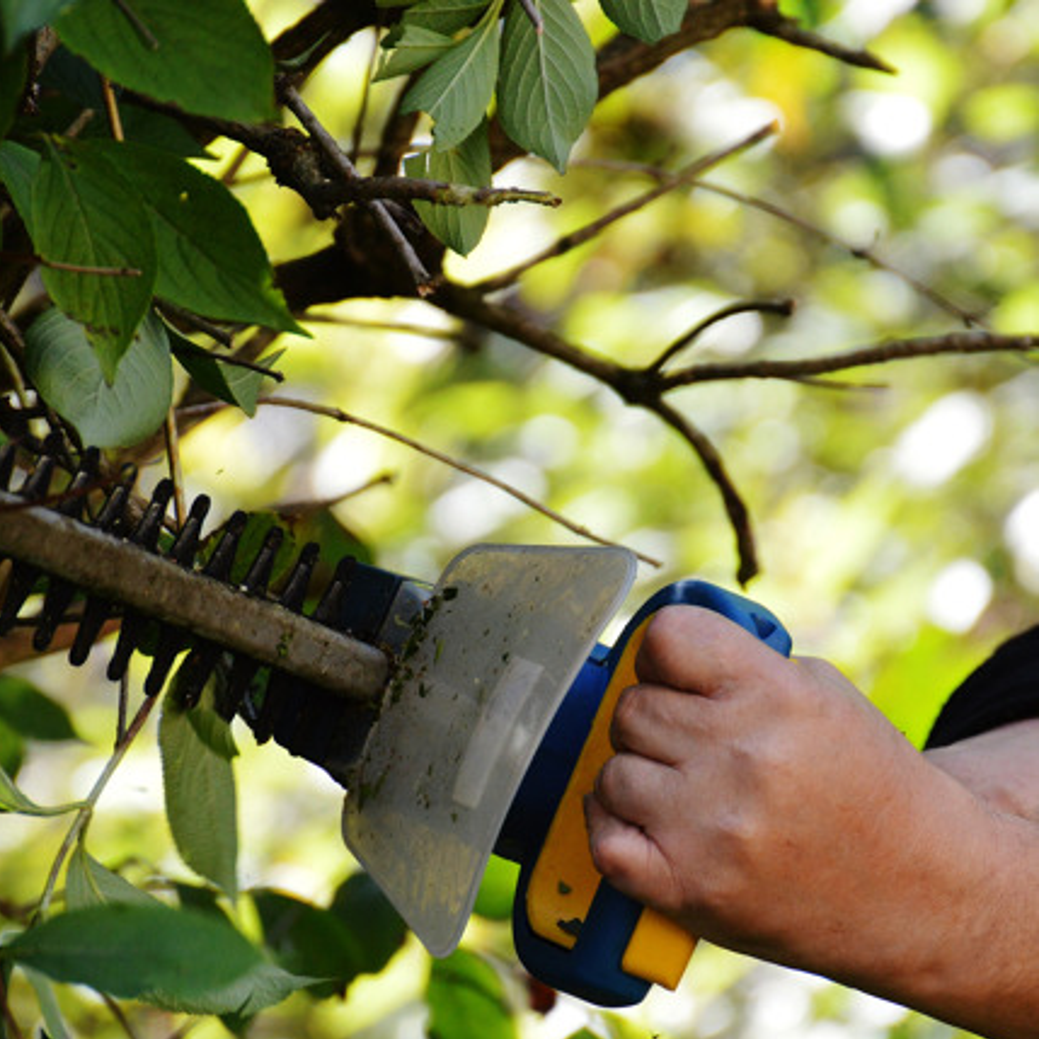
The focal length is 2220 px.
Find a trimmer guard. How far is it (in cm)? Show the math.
Location: (473, 720)
Endpoints: (391, 899), (550, 550)
Size in pixels = sqrt((550 - 391)**2 + (899 - 550)**2) = 384 px
True size ~ 20.2 cm
Distance = focal length * true size / size in pixels = 2220 * 20.2 / 384 = 116.8 cm
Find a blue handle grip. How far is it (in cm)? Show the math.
Location: (546, 800)
Endpoints: (546, 979), (676, 582)
Size in pixels = sqrt((676 - 546)**2 + (979 - 582)**2) = 418 px
True size ~ 22.5 cm
Distance = focal length * true size / size in pixels = 2220 * 22.5 / 418 = 119.5 cm
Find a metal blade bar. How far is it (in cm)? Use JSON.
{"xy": [158, 587], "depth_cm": 111.0}
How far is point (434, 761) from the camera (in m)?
1.165
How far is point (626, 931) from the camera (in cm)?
115.8
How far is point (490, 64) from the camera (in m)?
1.073
